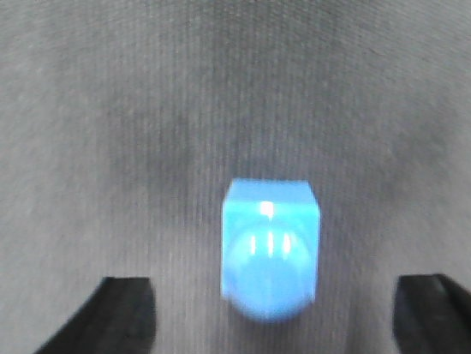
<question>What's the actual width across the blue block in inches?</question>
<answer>Approx. 1.2 inches</answer>
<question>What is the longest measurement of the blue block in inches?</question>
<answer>Approx. 2.1 inches</answer>
